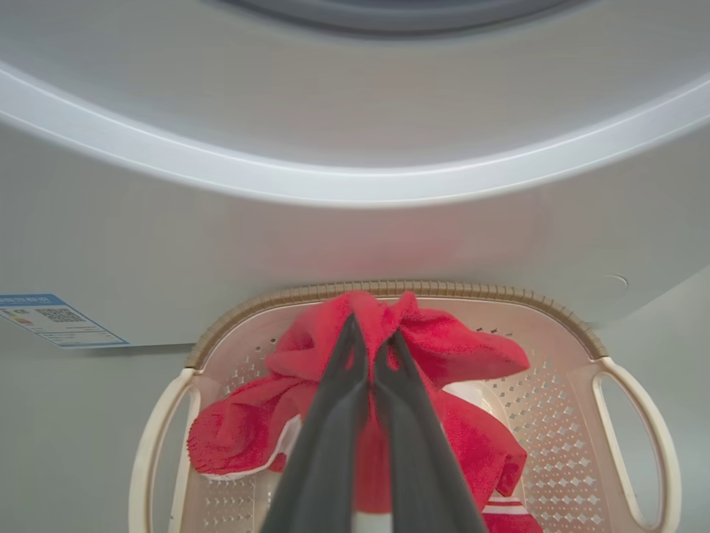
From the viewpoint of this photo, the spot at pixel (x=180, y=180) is 6.4 inches away.
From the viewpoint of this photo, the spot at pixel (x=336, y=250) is 8.7 inches away.
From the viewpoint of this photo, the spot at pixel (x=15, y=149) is 5.6 inches away.
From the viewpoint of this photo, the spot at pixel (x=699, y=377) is 13.7 inches away.
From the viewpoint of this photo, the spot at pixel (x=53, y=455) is 11.8 inches away.
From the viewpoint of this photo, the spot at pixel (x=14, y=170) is 5.9 inches away.
